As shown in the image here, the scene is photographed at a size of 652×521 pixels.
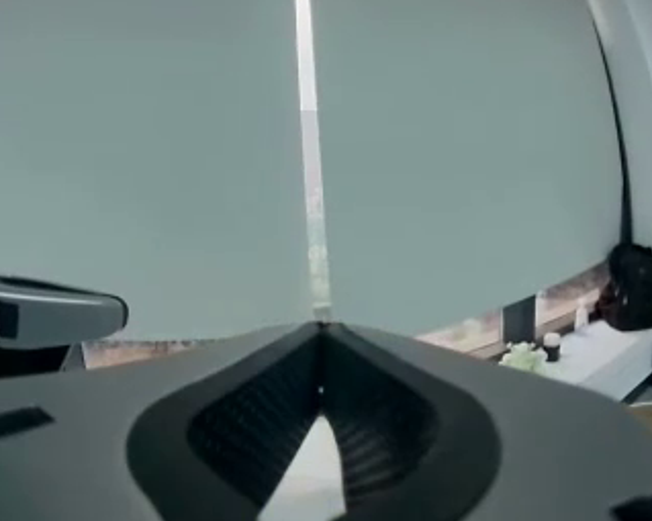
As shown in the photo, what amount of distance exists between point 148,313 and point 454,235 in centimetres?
95.5

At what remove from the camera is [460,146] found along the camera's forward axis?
3.071 feet

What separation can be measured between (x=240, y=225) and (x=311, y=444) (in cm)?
68.6

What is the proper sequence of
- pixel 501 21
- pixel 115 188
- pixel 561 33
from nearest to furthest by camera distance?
pixel 115 188 → pixel 501 21 → pixel 561 33

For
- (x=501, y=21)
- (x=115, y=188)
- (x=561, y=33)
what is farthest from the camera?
(x=561, y=33)

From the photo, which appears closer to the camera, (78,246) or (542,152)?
(78,246)

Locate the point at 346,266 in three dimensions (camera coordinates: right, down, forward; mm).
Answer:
(58, 18, 890)

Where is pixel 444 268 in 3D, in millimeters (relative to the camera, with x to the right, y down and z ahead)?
(381, 37, 978)

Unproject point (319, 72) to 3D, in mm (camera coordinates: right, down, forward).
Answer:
(-19, -550, 789)

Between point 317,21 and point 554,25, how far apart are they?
1.251 meters

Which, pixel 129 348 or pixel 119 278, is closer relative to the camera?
pixel 119 278

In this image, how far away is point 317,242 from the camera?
2.871 feet

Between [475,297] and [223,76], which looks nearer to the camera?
[223,76]

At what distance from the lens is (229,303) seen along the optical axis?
85.6 cm

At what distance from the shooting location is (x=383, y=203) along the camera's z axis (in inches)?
35.16

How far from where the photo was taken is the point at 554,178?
1085 millimetres

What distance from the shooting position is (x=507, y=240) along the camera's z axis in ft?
3.428

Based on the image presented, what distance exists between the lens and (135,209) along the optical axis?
76.0 centimetres

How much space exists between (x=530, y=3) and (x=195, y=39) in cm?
149.8

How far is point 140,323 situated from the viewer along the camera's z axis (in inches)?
32.02

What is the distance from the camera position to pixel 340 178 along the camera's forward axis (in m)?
0.851

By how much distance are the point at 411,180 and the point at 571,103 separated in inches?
39.45

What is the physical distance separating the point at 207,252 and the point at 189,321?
20.3 cm
